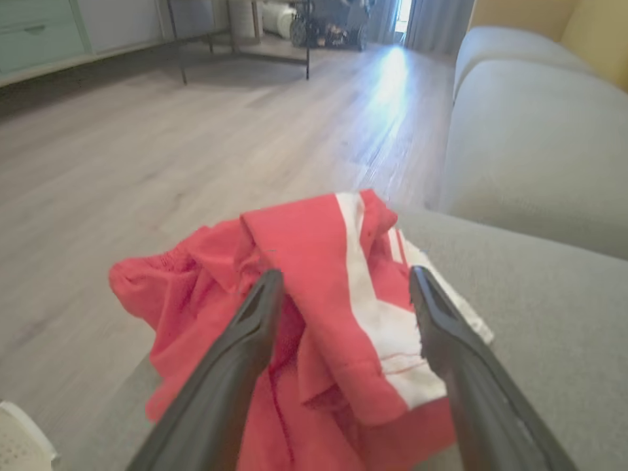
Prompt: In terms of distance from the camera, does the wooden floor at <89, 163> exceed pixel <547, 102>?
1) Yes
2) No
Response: 1) Yes

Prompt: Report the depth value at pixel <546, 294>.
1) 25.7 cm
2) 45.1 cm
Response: 1) 25.7 cm

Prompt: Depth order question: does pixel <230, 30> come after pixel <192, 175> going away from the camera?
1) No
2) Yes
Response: 2) Yes

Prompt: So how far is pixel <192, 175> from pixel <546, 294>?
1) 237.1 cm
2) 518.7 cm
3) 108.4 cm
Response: 3) 108.4 cm

